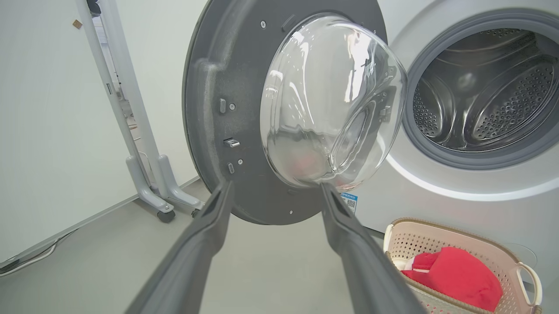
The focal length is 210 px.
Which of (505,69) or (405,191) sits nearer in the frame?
(505,69)

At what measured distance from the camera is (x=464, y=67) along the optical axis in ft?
1.41

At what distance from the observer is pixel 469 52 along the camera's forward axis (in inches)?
16.11

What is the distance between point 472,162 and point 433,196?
11.5 cm

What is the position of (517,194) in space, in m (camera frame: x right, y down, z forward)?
(0.508, 0.057, 0.431)

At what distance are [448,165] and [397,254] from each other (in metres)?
0.27

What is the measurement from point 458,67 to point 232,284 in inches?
27.23

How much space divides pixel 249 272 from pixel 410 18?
2.187 feet

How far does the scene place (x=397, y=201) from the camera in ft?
1.86

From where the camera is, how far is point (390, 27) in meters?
0.44

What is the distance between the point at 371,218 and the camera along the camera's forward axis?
2.042 ft

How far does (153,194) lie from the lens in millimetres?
688

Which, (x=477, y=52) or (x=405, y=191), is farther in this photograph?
(x=405, y=191)

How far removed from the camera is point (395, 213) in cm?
58.3

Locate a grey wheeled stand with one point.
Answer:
(150, 187)

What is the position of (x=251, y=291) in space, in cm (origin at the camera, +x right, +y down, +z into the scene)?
(-6.7, 28.8, 48.9)

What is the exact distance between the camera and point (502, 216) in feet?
1.48
